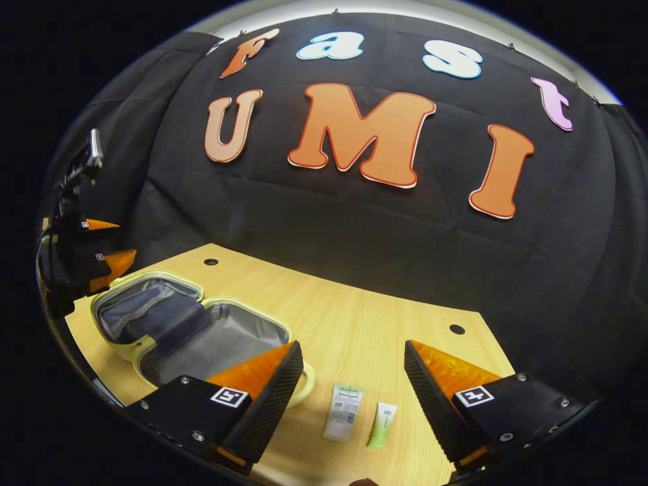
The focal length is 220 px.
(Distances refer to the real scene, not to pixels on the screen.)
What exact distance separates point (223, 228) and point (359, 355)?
66.1 centimetres

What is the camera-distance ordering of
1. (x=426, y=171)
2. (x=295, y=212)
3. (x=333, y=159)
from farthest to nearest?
(x=295, y=212) > (x=333, y=159) > (x=426, y=171)

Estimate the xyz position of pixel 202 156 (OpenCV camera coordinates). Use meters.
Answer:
(-0.460, -0.362, 0.650)

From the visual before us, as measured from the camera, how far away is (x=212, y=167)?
65.7 cm

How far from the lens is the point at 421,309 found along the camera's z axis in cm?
59.3

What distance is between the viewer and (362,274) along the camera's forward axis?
2.125 feet

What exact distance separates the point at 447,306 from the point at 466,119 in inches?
25.58

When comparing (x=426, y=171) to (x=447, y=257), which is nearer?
(x=426, y=171)

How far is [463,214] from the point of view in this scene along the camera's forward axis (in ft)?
1.573

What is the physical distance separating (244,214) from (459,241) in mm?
670

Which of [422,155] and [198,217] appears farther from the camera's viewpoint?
[198,217]

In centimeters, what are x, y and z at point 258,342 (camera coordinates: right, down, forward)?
(-14.0, 22.5, 38.2)

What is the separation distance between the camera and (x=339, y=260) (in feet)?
2.148

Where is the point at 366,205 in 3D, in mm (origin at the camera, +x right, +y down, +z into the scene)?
(110, -113, 558)

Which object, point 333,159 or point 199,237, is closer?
point 333,159

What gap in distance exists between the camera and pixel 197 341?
12.67 inches

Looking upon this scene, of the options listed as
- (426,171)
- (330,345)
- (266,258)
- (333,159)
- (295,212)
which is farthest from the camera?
(266,258)

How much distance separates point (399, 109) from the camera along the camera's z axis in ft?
1.388

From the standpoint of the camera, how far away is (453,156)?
0.430 m

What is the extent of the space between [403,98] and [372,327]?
674 millimetres

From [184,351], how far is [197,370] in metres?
0.050

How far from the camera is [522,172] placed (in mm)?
366
